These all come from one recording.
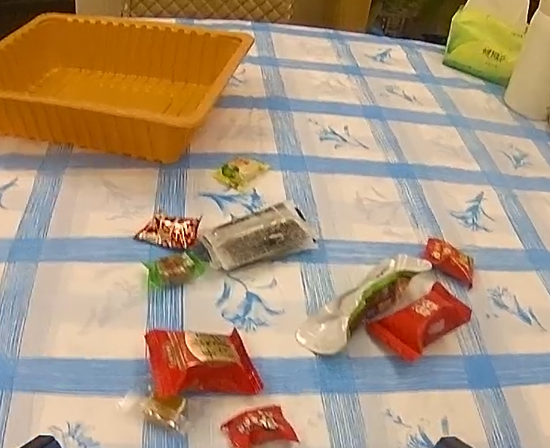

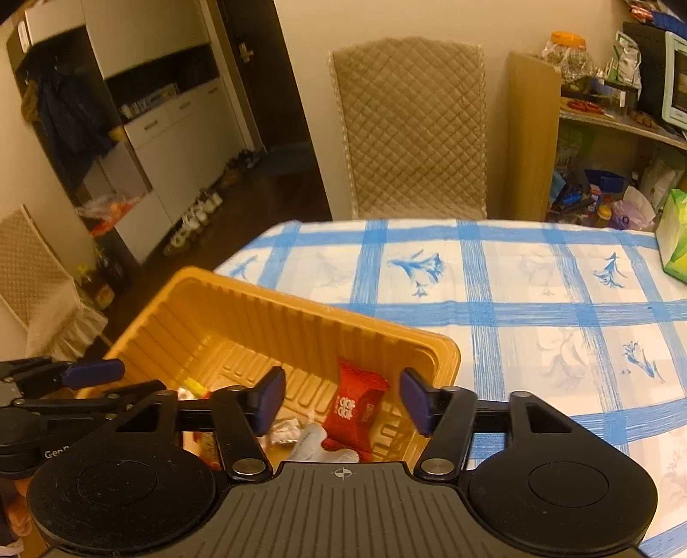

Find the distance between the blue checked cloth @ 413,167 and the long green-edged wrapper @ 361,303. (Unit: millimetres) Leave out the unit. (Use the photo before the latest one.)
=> 245
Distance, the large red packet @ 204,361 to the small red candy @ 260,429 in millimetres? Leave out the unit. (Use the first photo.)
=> 51
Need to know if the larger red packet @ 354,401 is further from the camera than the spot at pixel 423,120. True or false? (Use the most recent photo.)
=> false
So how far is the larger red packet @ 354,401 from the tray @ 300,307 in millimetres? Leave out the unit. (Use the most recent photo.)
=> 77
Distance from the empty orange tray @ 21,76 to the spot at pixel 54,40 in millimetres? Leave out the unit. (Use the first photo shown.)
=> 75
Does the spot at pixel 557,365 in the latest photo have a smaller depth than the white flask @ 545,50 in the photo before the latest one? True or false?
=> true
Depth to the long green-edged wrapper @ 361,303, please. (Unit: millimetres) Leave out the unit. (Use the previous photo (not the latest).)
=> 364
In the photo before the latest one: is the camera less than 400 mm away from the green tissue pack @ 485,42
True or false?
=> false
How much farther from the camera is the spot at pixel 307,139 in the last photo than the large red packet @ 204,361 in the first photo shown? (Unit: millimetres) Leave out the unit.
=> 2377
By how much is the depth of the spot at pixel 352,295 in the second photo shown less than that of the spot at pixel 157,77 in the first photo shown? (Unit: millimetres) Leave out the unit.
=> 320
